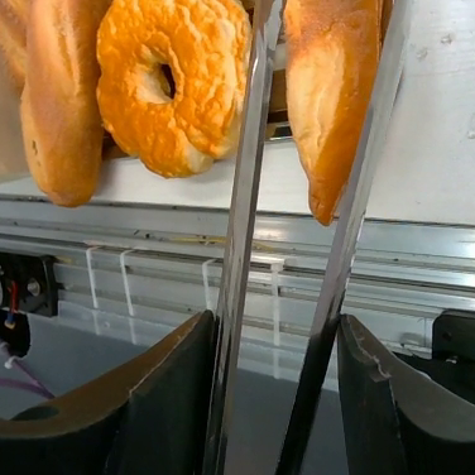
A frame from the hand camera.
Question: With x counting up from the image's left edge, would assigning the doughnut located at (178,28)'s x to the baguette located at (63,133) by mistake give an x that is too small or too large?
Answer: too large

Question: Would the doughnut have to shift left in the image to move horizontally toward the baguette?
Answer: yes

